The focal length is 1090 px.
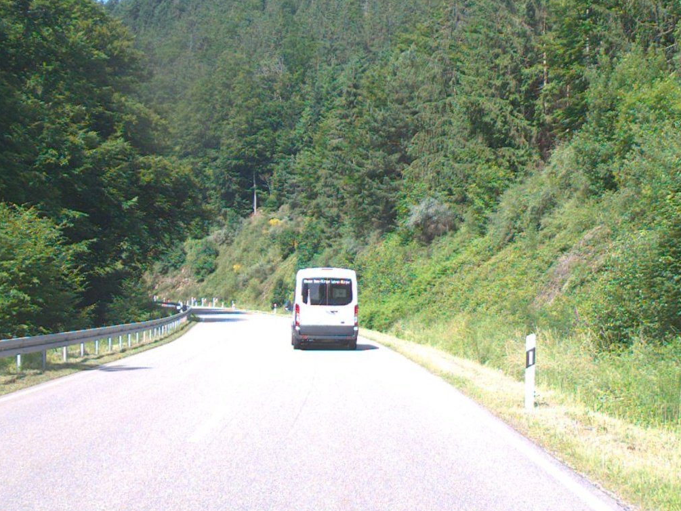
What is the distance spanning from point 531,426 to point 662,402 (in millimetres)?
2703

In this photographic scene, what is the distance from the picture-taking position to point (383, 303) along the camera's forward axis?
226 feet

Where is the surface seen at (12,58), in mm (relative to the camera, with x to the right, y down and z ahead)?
(-19236, -11003, 65126)

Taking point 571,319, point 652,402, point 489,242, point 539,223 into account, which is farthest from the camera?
point 489,242

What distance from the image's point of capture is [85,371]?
24146 millimetres

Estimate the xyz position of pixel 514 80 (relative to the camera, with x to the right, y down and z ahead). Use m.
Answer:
(10.65, -10.18, 66.99)

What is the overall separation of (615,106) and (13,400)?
3243cm

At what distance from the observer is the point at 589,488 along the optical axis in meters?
9.00

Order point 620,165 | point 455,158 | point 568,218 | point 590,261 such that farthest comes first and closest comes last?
1. point 455,158
2. point 568,218
3. point 620,165
4. point 590,261

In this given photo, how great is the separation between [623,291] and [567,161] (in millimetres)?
29965

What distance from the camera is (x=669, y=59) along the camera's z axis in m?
52.8

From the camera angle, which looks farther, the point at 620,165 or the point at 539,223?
the point at 539,223

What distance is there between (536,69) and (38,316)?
3476 cm

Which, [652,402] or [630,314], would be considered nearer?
[652,402]

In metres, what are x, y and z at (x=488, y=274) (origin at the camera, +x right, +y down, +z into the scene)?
(6.59, 0.82, 48.61)

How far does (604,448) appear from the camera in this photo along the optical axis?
36.3ft

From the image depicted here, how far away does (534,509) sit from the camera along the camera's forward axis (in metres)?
8.04

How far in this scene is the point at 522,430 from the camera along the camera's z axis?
13.2m

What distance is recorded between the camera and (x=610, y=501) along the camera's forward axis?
27.8 feet

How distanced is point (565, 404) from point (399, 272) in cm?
5255

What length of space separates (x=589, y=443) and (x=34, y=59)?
58.5 metres

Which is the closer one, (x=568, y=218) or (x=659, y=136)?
(x=659, y=136)

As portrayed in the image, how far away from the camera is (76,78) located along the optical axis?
66.0m
